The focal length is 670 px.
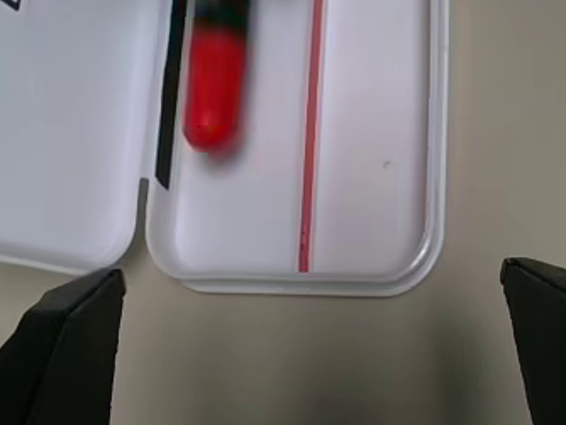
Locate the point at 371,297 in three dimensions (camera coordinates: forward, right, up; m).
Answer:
(0.190, 0.025, -0.024)

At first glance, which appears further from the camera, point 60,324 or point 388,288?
point 388,288

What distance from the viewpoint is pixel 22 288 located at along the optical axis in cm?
22.0

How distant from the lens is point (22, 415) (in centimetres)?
8.0

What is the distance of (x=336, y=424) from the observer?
0.602ft

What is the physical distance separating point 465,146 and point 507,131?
1.2 cm

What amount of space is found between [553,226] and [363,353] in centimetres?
6.2

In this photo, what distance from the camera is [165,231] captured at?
0.208m

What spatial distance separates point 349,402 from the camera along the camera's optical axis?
0.184 m

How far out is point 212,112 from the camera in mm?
195

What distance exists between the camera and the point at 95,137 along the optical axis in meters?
0.203

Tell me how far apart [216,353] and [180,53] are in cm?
9.7

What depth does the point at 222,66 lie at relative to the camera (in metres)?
0.197

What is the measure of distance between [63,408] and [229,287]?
11.0 cm

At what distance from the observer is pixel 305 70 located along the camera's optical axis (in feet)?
0.697

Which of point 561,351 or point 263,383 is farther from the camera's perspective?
point 263,383

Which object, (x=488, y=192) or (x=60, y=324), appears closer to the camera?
(x=60, y=324)

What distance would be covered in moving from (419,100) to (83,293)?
0.420 feet

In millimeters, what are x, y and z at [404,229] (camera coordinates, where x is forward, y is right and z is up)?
(192, 34, -5)

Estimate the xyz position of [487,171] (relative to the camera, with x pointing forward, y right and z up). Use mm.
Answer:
(191, 58, 11)

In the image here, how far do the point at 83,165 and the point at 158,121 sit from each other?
1.09 inches
